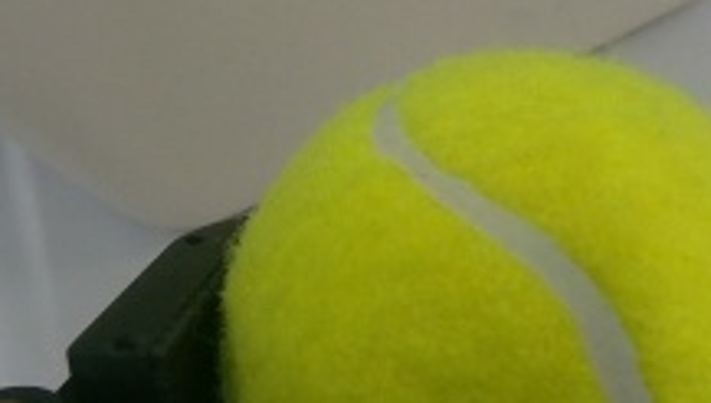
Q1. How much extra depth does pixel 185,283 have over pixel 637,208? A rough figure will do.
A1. Pixel 185,283 is farther by 3 cm.

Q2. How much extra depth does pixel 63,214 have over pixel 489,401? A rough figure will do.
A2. Pixel 63,214 is farther by 22 cm.

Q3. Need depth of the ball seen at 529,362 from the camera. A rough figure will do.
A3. That's 6 cm.

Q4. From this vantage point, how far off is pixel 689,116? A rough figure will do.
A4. About 7 cm.

